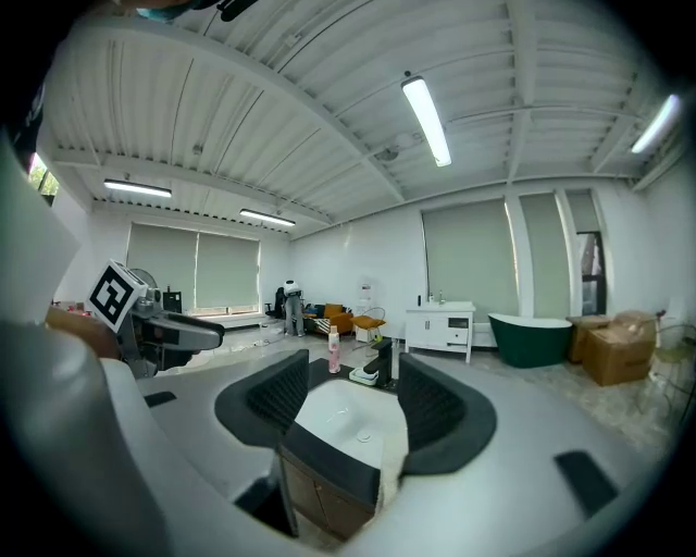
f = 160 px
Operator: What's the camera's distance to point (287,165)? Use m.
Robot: About 1.98 m.
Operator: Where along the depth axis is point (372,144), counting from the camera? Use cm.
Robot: About 168 cm.
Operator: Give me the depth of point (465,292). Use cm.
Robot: About 239 cm.
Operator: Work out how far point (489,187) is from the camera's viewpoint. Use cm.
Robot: About 207 cm.
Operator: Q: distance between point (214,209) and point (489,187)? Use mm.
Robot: About 5467 mm.
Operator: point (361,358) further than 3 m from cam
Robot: No.
